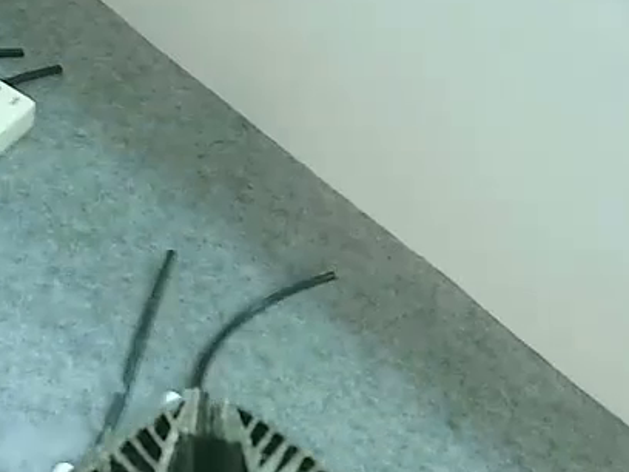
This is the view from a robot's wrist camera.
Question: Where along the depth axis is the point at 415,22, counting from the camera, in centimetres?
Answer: 40.4

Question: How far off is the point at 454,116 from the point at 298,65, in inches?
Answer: 4.2

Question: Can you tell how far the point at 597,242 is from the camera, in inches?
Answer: 16.7

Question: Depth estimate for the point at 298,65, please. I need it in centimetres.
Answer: 45.7

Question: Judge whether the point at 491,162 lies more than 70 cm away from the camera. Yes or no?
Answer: no

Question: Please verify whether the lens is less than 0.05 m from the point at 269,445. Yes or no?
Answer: no

